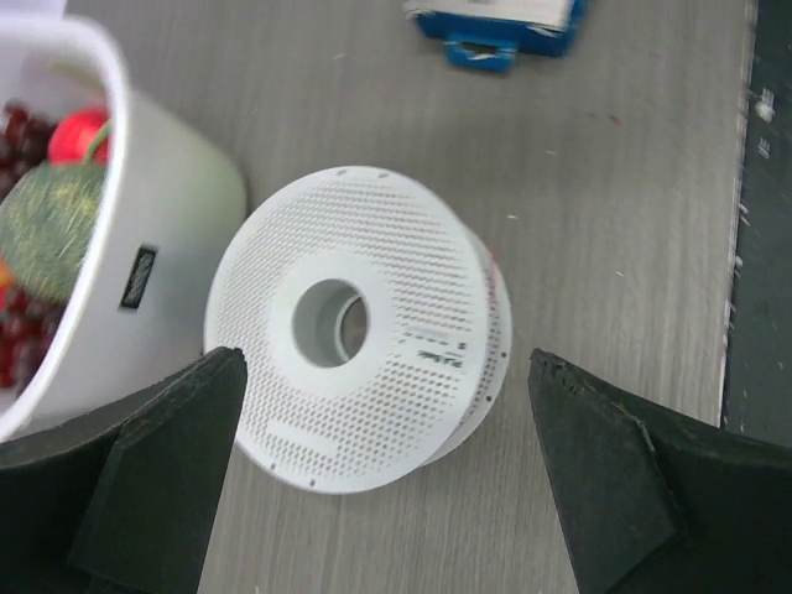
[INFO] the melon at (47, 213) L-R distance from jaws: 244 millimetres to the left.
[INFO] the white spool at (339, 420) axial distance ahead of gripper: 47 millimetres.
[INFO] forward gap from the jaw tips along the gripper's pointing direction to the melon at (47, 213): 187 millimetres.
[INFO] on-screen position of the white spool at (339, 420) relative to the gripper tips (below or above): Below.
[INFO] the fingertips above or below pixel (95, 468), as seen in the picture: Above.
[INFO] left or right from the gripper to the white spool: Left.
